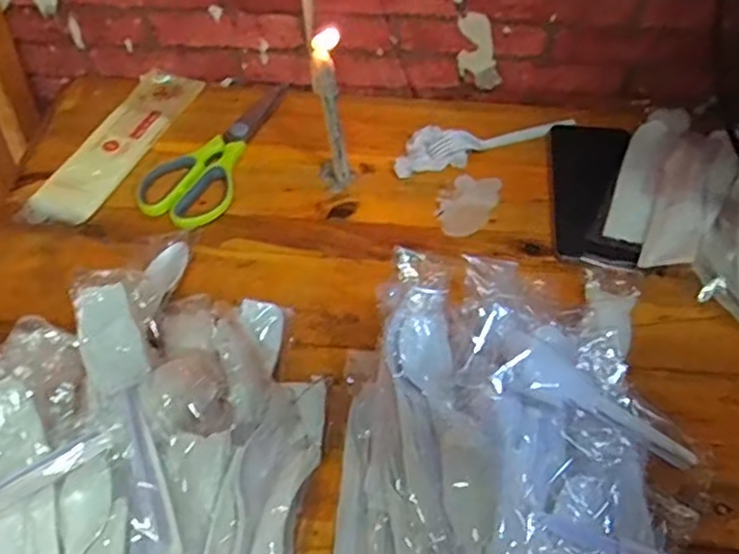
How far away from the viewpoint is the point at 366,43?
2.083 feet

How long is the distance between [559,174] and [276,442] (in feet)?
1.21

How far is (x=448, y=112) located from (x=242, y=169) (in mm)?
209

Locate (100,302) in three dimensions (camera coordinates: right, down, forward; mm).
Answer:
(-155, 15, 393)

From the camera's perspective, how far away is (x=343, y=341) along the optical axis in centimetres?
49.2

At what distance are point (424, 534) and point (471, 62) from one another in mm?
452

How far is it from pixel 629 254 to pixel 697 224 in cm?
5.6

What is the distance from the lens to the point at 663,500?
15.60 inches

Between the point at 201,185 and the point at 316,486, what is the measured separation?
0.950 ft

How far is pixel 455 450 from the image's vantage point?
36.2 centimetres

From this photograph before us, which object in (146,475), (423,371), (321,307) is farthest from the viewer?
(321,307)

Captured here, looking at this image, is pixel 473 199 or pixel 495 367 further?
pixel 473 199

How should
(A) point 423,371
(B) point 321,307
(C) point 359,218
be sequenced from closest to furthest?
(A) point 423,371
(B) point 321,307
(C) point 359,218

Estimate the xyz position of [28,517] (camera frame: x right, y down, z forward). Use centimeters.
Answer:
(-18.1, 12.8, 35.8)

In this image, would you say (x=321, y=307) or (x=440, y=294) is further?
(x=321, y=307)

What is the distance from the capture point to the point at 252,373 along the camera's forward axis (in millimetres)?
437

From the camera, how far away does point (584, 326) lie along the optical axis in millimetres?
425

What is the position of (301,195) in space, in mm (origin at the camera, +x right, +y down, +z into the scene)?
(-59, -71, 585)

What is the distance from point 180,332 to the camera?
46.9 centimetres

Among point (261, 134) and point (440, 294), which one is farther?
point (261, 134)

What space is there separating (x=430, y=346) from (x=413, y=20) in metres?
0.34

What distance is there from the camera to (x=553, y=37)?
23.87 inches

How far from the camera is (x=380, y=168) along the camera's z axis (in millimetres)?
607
